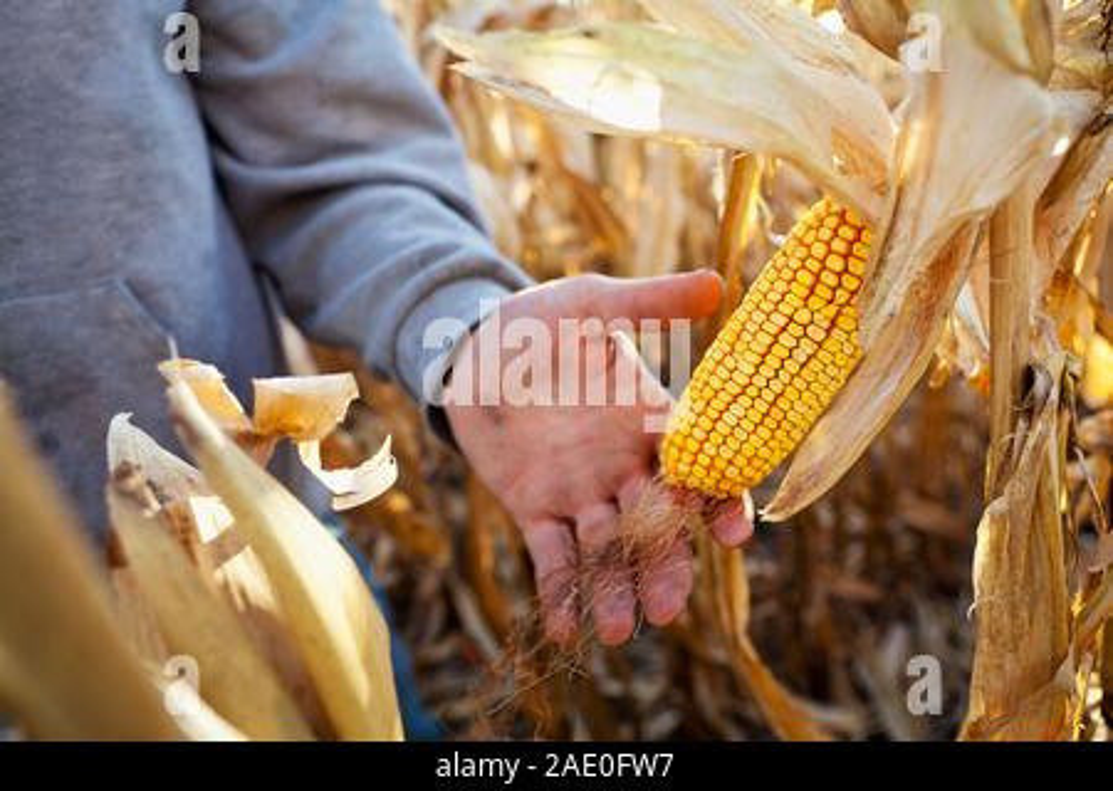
Give me the range from the camera to the corn cob. Roughly is fine. Tell me briefly.
Answer: 77 cm.
In the actual world, the corn cob at x=772, y=359 is how far from the point at x=1027, y=582? Roughly is fine. Tell me briefly.
Answer: Approximately 14 cm.
I want the one farther from the camera, the point at x=1027, y=582 or the point at x=542, y=448. Tell me briefly.
Answer: Probably the point at x=542, y=448.
Which of the point at x=43, y=646 and the point at x=305, y=154 is at the greater distance from the camera? Answer in a sentence.
Answer: It's the point at x=305, y=154.
I'd like to know the distance between the point at x=305, y=154 and the point at x=43, y=646. Roughly is fine. Tell me briefly.
Answer: About 56 cm, straight-line.
